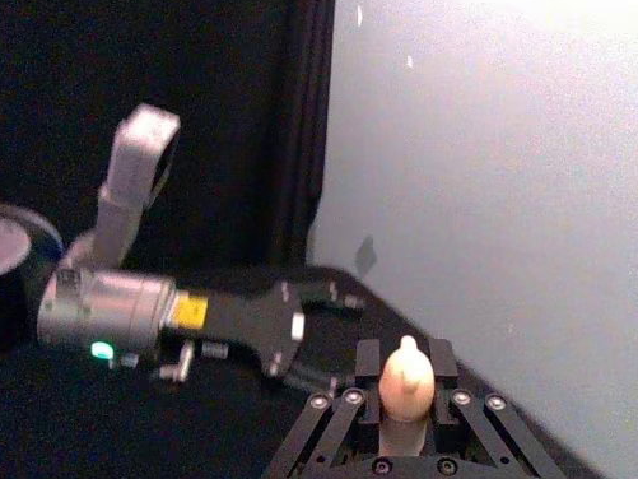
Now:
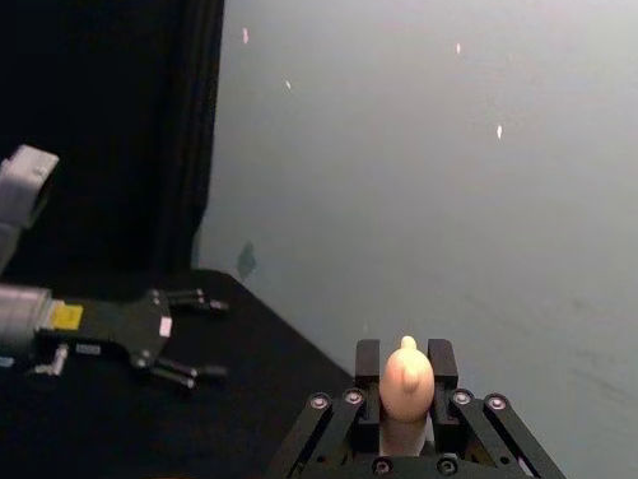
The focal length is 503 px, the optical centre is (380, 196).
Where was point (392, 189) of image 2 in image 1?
[544, 168]
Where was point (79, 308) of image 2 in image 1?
[204, 302]
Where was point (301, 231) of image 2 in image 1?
[428, 222]
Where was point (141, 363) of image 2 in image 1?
[274, 370]
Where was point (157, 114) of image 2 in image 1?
[271, 105]
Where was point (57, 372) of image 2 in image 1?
[184, 376]
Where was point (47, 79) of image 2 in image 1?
[169, 74]
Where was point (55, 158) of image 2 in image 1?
[176, 120]
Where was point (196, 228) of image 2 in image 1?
[311, 223]
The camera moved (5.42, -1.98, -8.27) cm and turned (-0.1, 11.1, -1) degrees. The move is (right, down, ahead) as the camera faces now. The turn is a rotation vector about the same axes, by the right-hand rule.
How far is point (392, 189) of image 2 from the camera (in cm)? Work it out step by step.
Same point in image 1: (544, 168)
Lens distortion: small
Corrected for the turn = (544, 168) rotated by (0.1, -11.1, 1) degrees = (442, 170)
Shift in x = 442 - 392 = 50 px
Pixels from centre = 442 - 380 = 62 px
Depth = (focal length * move right - pixels from centre * move ahead) / shift = (503 * 5.42 - 62 * (-8.27)) / 50 = (2726.26 - (-512.74)) / 50 = 3239 / 50 = 64.8 cm
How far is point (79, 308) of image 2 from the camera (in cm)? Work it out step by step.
Same point in image 1: (204, 302)
Lens distortion: small
Corrected for the turn = (204, 302) rotated by (0.1, -11.1, 1) degrees = (83, 307)
Shift in x = 83 - 79 = 4 px, too small to triangulate
Depth ≈ 42.1 cm
